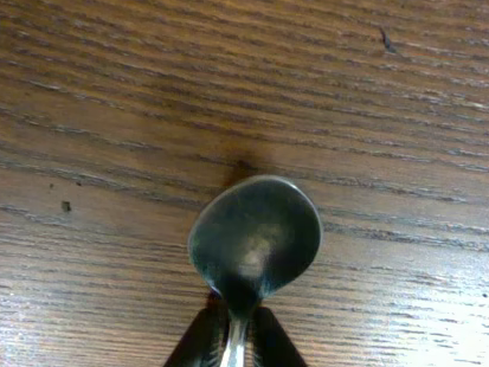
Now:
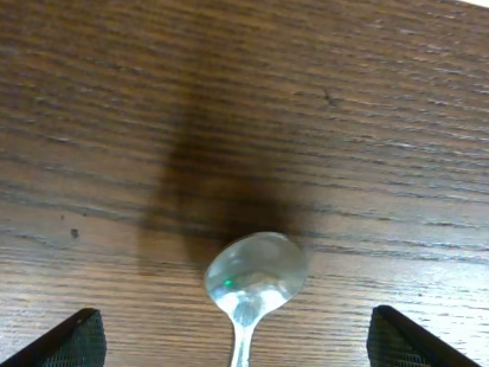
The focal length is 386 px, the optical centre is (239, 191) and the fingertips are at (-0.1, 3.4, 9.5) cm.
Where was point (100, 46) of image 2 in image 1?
out of view
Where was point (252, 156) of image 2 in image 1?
[287, 114]
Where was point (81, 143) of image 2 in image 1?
[74, 93]
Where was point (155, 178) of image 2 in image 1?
[166, 139]
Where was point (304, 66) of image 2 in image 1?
out of view
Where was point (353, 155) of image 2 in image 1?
[412, 117]
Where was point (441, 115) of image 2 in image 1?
out of view
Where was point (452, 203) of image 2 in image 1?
out of view
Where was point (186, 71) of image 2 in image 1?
[207, 2]
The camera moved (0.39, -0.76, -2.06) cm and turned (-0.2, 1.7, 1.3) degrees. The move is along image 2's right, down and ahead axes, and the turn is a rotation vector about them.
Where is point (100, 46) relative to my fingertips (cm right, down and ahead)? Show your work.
Match in image 1: out of view, so can't triangulate
Estimated depth ≈ 9.3 cm
Right of the camera = (x - centre x) * depth / focal length = (100 - 239) * 9.3 / 386 = -3.3 cm
Down from the camera = (y - centre y) * depth / focal length = (46 - 191) * 9.3 / 386 = -3.5 cm
Offset = (right, down, depth) - fingertips = (-3.3, -3.5, 9.3) - (-0.1, 3.4, 9.5) = (-3.2, -6.9, -0.2) cm
Would the fingertips close on that exact spot? no
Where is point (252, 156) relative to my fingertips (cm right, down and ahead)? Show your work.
Match in image 1: (287, 114)
Lens distortion: small
Without the rotation = (287, 114) rotated by (0.2, -1.7, -1.3) degrees = (274, 112)
Disparity in y = 112 - 156 = -44 px
Pixels from centre = 112 - 191 = -79 px
Depth = (focal length * move down - pixels from centre * move ahead) / disparity = (386 * (-0.76) - (-79) * (-2.06)) / (-44) = (-293.36 - 162.74) / (-44) = -456.1 / (-44) = 10.4 cm
Right of the camera = (x - centre x) * depth / focal length = (252 - 239) * 10.4 / 386 = 0.4 cm
Down from the camera = (y - centre y) * depth / focal length = (156 - 191) * 10.4 / 386 = -0.9 cm
Offset = (right, down, depth) - fingertips = (0.4, -0.9, 10.4) - (-0.1, 3.4, 9.5) = (0.5, -4.3, 0.9) cm
Would the fingertips close on that exact spot? no
